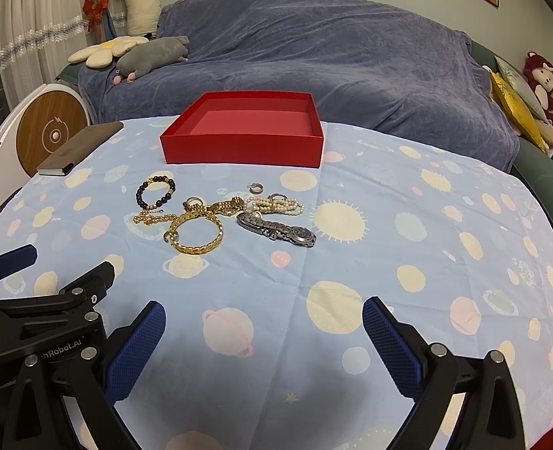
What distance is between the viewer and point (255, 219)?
0.264m

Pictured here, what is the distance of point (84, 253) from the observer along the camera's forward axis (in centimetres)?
22.2

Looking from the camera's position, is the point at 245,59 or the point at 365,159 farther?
the point at 245,59

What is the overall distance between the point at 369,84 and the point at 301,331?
93.9 centimetres

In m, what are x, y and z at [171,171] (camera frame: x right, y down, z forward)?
(-0.156, -0.081, 0.334)

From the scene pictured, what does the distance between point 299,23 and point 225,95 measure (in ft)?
3.033

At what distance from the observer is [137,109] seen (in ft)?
2.925

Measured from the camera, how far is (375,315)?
99 mm

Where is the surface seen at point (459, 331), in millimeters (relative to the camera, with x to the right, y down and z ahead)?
(184, 104, 173)

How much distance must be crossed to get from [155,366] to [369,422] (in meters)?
0.173

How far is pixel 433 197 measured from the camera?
0.316m

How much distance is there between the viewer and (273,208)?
0.273m

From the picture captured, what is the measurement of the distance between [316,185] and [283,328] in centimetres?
19.5

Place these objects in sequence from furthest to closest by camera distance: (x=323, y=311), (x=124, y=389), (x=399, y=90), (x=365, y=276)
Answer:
(x=399, y=90) > (x=365, y=276) > (x=323, y=311) > (x=124, y=389)

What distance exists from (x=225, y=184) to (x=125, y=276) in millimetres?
172

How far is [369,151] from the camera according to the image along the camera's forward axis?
38.8 centimetres

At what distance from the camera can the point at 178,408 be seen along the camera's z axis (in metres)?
0.131

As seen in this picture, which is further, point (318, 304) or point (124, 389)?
point (318, 304)

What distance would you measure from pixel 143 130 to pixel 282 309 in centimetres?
48.5

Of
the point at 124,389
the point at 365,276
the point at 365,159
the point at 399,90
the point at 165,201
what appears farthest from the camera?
the point at 399,90

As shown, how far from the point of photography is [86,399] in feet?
0.121

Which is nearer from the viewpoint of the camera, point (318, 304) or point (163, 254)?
point (318, 304)

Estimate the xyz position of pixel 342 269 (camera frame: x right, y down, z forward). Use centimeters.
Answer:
(6.4, 4.3, 22.7)
